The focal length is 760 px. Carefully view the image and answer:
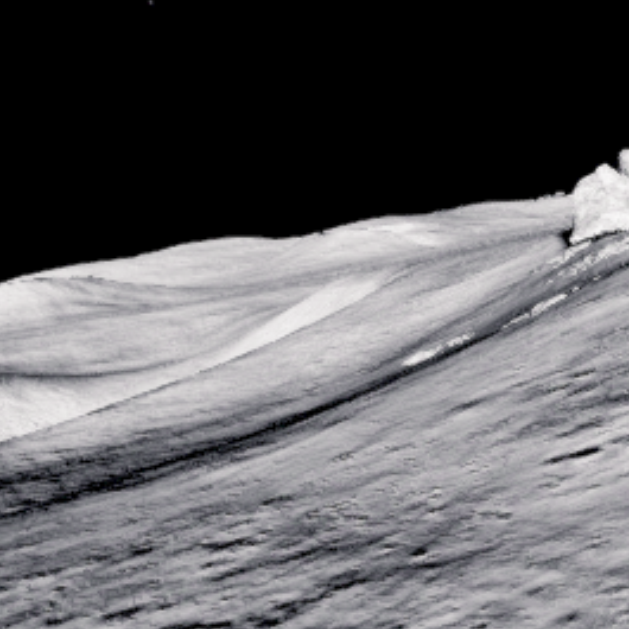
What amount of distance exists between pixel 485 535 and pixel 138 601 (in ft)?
29.0

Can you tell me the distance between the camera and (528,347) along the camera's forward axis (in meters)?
29.0

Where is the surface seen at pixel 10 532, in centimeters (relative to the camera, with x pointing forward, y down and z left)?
(3454, 832, 1146)

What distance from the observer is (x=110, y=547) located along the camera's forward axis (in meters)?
26.4

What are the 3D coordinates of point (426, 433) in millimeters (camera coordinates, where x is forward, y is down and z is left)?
(24331, 3656, -3690)

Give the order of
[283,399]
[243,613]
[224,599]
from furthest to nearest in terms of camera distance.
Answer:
1. [283,399]
2. [224,599]
3. [243,613]

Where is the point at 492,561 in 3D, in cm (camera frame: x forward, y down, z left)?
(1472, 462, -349)

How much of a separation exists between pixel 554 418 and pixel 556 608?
8.81 metres

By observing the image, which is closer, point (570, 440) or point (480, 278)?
point (570, 440)

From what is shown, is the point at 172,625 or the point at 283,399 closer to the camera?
the point at 172,625

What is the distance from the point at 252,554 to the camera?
20335mm

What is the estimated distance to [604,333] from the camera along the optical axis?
2612 cm

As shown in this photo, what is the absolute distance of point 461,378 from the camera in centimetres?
2918

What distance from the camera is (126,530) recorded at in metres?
27.8

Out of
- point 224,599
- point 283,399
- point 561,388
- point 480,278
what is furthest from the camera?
point 480,278

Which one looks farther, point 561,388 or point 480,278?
point 480,278

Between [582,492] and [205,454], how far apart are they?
26.0 metres

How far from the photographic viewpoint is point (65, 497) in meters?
40.4

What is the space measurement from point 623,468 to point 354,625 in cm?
634

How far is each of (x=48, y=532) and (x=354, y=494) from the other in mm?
15158

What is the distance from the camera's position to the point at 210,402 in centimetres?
6531

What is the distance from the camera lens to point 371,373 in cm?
5204

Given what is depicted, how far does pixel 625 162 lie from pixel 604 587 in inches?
2561
